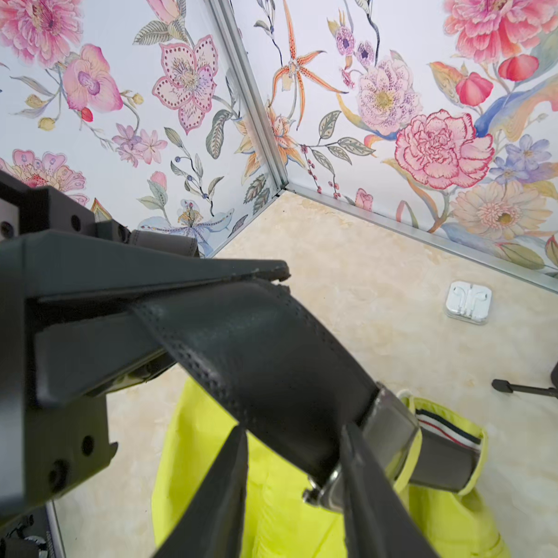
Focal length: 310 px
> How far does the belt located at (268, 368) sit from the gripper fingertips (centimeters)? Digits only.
2.7
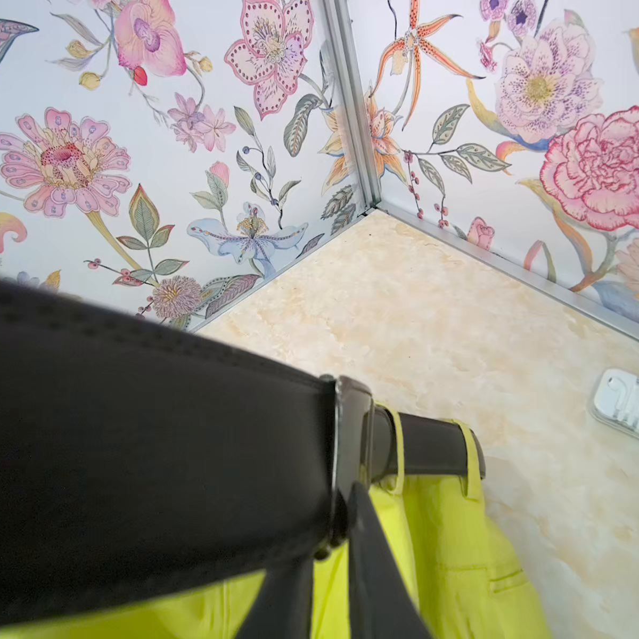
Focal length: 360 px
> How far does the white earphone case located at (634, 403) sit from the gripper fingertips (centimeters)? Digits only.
39.7
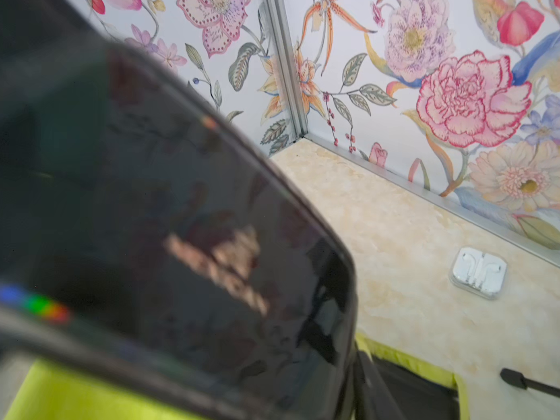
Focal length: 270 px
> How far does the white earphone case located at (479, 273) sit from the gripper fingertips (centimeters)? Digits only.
33.8
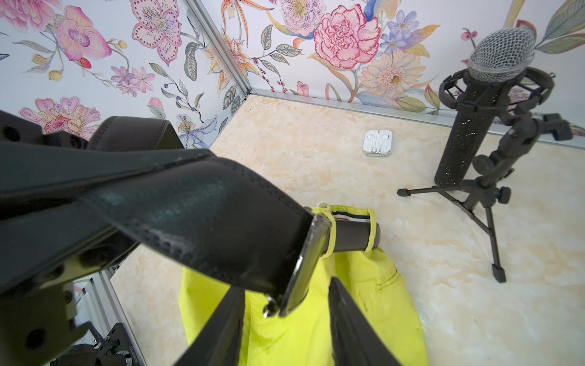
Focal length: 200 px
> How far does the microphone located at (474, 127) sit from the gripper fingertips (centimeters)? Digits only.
32.1
